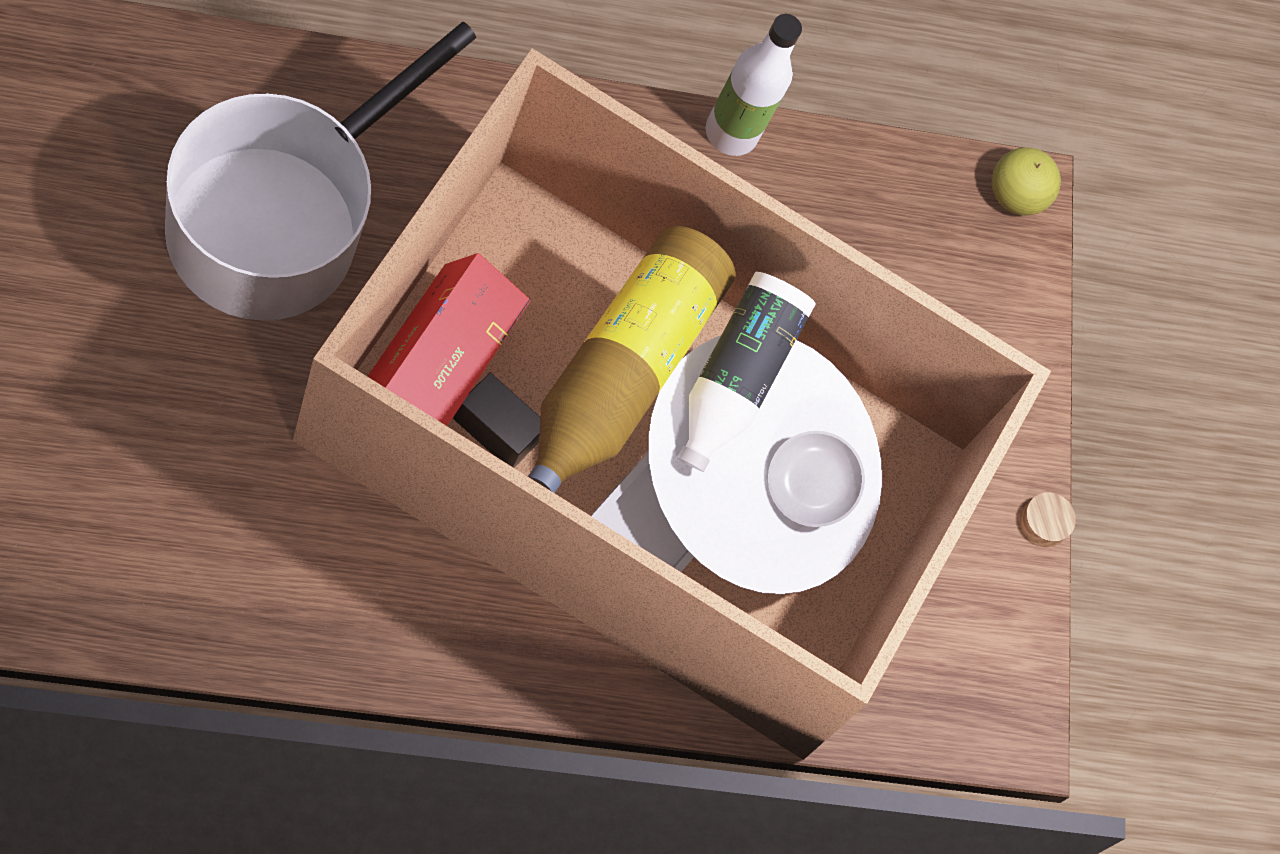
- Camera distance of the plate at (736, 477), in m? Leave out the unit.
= 2.61
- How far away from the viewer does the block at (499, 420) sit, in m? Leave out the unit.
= 2.62
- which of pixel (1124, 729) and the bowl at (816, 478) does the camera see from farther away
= pixel (1124, 729)
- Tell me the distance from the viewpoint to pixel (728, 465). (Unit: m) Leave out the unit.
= 2.61
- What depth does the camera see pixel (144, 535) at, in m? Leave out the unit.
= 2.56
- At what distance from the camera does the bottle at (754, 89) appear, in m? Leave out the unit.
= 2.71
